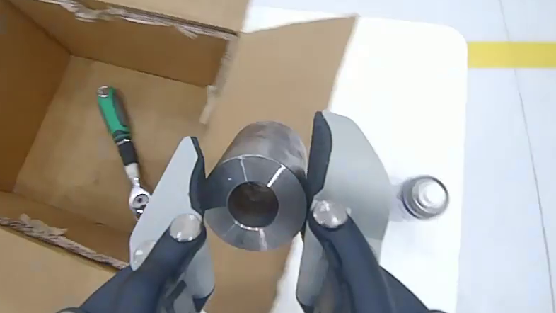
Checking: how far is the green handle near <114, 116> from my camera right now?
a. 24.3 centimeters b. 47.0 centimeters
b
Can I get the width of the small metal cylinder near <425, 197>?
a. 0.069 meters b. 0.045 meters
b
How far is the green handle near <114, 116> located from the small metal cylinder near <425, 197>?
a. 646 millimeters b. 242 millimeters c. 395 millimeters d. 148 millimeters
c
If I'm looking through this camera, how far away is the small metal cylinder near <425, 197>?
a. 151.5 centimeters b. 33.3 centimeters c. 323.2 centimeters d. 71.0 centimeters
b
